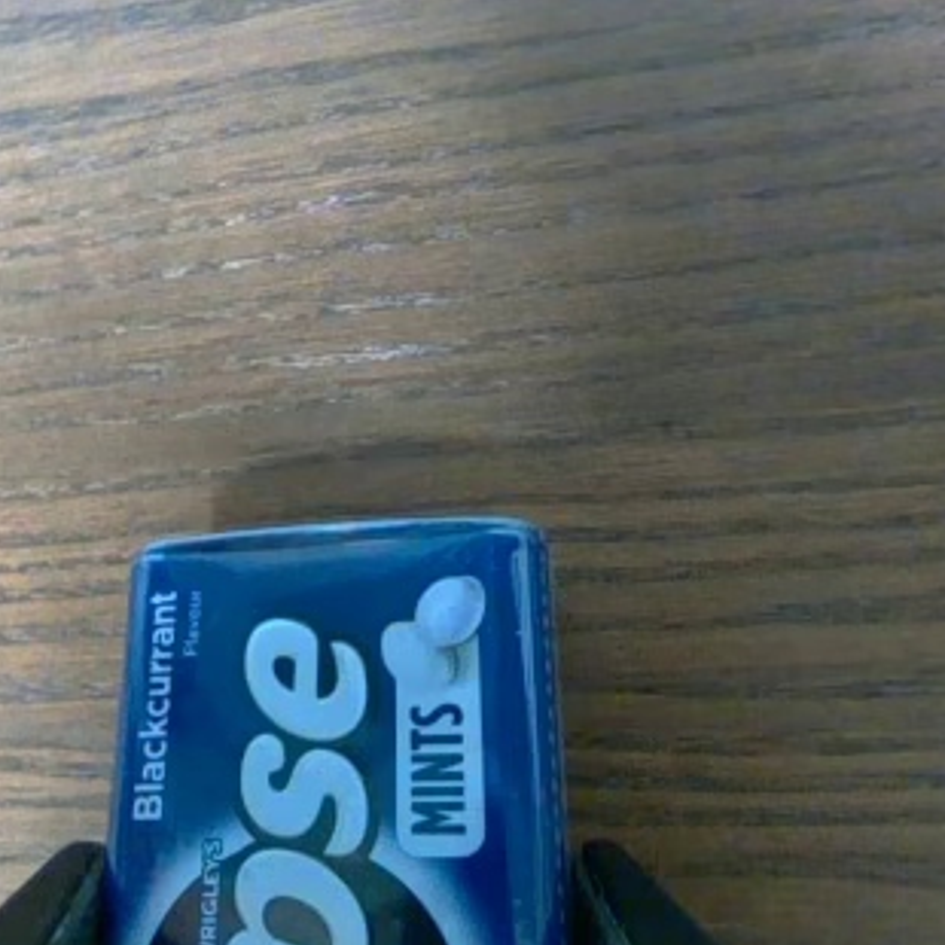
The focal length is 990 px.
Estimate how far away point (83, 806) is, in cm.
11.5
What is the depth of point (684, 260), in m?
0.11
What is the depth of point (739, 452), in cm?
10.5
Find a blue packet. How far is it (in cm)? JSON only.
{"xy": [339, 830], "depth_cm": 7.9}
